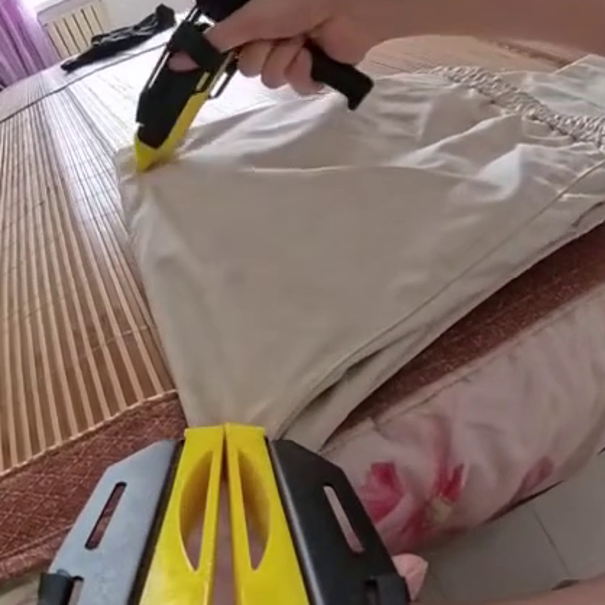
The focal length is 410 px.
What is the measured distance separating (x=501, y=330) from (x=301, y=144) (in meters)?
0.30

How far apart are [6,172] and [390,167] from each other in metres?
0.89

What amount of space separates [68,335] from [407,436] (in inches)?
13.56

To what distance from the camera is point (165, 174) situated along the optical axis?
19.26 inches

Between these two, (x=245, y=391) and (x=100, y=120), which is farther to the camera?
(x=100, y=120)

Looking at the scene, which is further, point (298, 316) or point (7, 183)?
point (7, 183)

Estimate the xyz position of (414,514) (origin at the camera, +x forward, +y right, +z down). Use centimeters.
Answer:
(30.0, 10.0, 16.5)

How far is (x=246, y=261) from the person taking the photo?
1.214ft

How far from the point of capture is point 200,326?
13.06 inches

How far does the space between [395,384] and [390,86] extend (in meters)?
0.46

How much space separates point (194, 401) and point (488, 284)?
10.39 inches

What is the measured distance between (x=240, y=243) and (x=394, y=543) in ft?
0.99

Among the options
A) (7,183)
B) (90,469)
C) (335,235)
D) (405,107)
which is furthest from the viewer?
(7,183)

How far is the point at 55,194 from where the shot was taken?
2.102 feet

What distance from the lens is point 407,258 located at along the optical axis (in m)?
0.35

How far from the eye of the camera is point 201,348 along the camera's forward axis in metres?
0.32

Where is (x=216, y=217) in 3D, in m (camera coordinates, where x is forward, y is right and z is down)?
(0.416, -0.084, -0.089)

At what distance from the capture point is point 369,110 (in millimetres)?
526

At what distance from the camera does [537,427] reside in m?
0.32

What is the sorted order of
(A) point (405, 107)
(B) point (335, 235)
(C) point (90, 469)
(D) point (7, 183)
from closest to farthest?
(C) point (90, 469) < (B) point (335, 235) < (A) point (405, 107) < (D) point (7, 183)

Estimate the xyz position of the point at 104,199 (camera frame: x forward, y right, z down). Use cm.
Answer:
(58.5, -29.2, -17.6)

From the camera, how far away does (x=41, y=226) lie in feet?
1.86

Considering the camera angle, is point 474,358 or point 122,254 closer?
point 474,358
